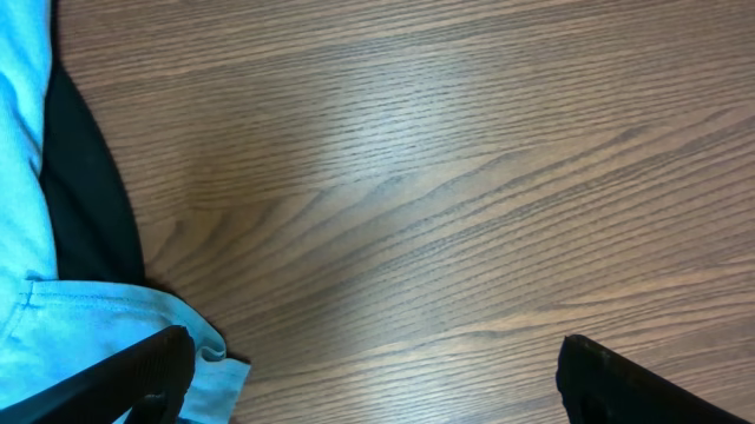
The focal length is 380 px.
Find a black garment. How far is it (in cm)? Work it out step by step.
Location: (96, 231)
Edge pixels: (60, 65), (103, 281)
Size in pixels = sqrt((103 - 60)^2 + (281 - 65)^2) = 220 px
True size: about 13.2 cm
Distance = focal length * true size / size in pixels = 380 * 13.2 / 220 = 22.8 cm
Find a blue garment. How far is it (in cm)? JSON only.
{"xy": [72, 322], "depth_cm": 22.0}
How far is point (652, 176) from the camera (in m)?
0.29
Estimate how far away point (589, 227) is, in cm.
28.6
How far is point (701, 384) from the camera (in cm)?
31.7
